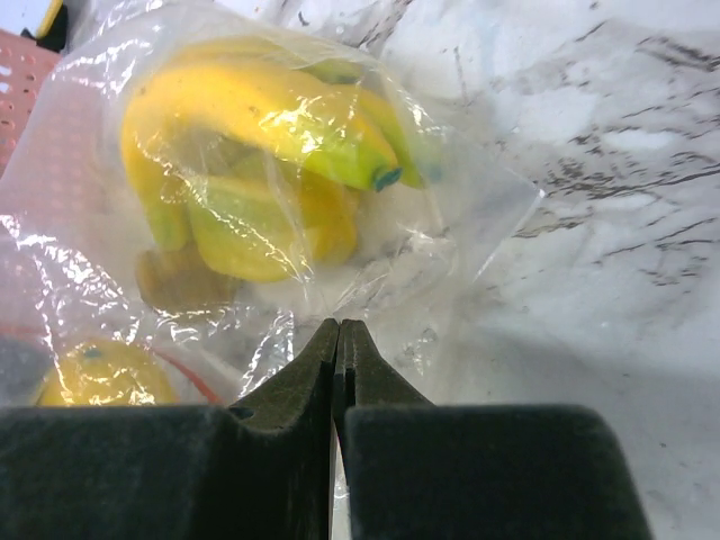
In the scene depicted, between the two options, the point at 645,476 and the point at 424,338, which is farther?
the point at 424,338

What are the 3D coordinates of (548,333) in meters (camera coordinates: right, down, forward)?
(0.061, 0.020, 0.143)

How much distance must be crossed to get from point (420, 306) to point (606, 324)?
0.067 meters

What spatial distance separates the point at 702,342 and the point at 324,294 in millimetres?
128

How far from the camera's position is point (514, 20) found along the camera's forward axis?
15.0 cm

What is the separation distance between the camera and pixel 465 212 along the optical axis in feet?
0.531

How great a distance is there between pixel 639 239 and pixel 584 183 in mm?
23

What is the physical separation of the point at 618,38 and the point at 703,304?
0.263 feet

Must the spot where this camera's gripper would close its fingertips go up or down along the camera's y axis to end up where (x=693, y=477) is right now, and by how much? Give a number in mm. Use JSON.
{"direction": "down", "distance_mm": 37}

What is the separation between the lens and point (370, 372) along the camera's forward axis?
95 millimetres

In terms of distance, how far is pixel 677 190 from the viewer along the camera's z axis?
0.120 m

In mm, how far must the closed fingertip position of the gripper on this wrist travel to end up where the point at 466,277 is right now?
50

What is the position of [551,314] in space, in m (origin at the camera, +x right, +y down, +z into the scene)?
(0.061, 0.014, 0.143)

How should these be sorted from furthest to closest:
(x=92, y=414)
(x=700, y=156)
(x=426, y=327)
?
(x=426, y=327), (x=700, y=156), (x=92, y=414)

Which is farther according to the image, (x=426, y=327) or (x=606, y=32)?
(x=426, y=327)

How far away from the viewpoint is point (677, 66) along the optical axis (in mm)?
120

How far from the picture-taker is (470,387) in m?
0.162

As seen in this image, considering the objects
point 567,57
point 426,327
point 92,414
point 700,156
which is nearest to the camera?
point 92,414

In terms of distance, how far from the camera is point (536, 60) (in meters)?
0.145

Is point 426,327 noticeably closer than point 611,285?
No

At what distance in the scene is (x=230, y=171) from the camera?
0.161m

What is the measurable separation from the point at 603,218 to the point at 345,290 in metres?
0.100

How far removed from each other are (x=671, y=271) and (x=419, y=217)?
85mm

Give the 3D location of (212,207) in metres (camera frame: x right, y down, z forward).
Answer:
(-0.058, -0.025, 0.171)

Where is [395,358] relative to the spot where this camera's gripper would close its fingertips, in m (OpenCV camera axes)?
(0.021, 0.017, 0.034)

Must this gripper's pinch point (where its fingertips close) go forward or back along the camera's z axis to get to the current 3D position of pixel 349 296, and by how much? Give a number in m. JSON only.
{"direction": "forward", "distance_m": 0.039}

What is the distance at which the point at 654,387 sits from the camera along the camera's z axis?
0.124 metres
